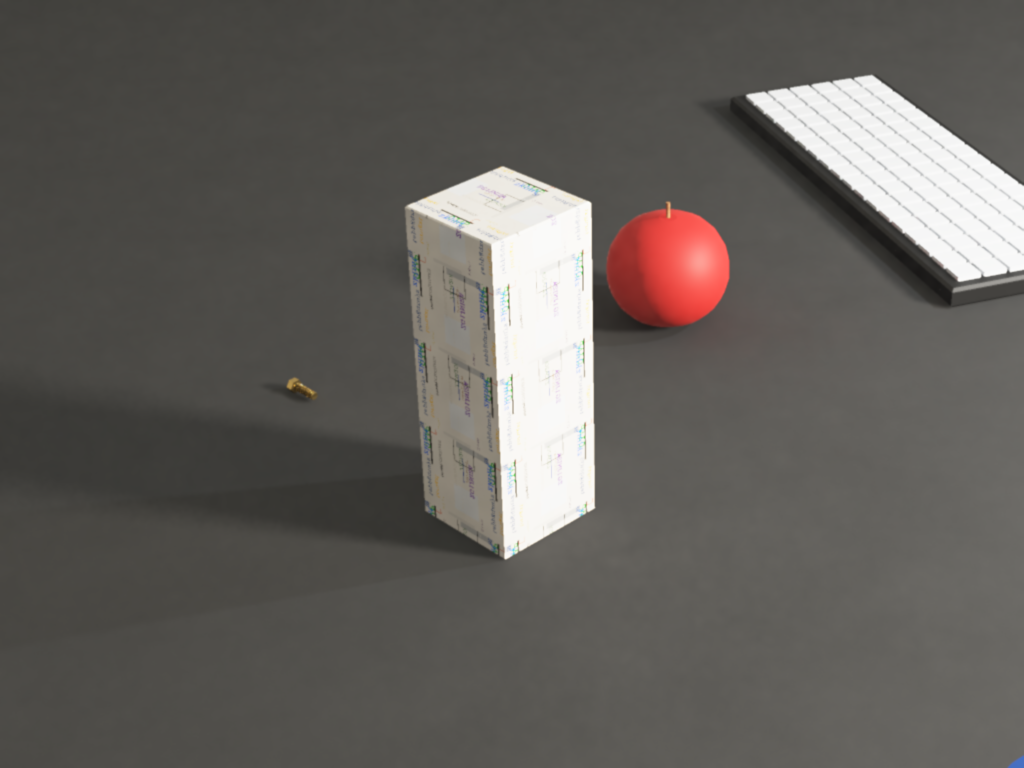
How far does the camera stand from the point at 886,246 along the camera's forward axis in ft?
4.217

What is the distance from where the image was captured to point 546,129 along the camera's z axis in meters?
1.491

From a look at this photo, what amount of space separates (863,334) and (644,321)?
5.49 inches

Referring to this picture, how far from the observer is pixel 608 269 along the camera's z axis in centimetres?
119.0

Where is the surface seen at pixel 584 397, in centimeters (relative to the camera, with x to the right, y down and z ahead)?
(3.8, 0.7, 98.8)

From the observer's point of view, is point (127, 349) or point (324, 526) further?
point (127, 349)

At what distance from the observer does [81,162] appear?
1.465 metres

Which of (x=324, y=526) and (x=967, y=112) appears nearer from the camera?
(x=324, y=526)

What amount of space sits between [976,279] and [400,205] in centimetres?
42.1

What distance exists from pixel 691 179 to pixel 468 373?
0.497 meters

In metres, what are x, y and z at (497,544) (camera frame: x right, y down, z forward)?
(-0.008, 0.085, 0.991)

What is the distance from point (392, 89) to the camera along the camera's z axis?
1.576 m

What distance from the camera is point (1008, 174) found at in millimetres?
1356

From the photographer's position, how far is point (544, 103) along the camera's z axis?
1.538 meters

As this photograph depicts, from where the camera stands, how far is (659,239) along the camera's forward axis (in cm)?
116.4

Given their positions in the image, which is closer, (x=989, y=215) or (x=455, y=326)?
(x=455, y=326)

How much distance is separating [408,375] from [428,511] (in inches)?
6.03
